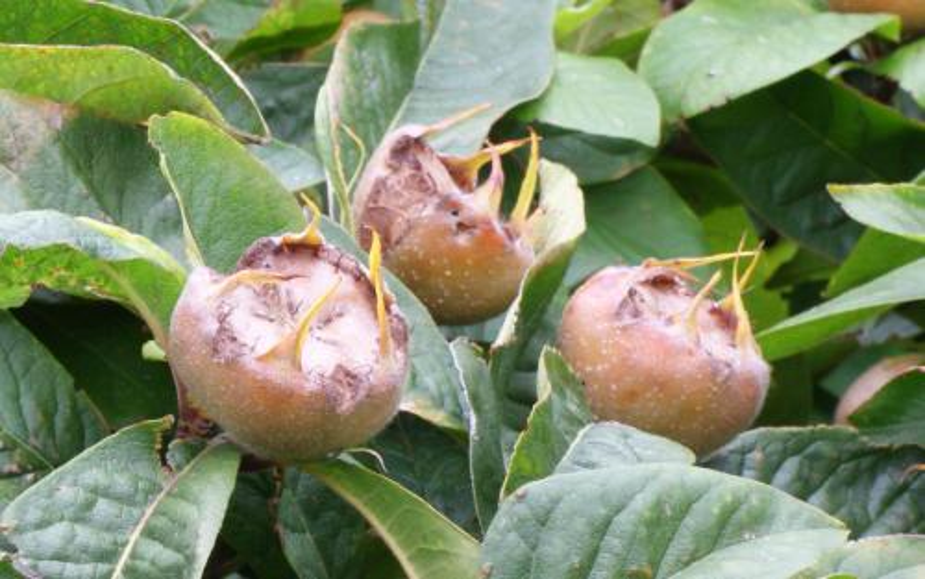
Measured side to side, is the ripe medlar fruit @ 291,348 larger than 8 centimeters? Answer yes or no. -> No
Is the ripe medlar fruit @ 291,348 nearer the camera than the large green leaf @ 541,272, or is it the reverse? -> The ripe medlar fruit.
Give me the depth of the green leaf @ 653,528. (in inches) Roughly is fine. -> Maybe 16 inches.
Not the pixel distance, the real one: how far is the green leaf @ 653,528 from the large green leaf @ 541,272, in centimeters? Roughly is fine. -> It's about 8 centimeters.
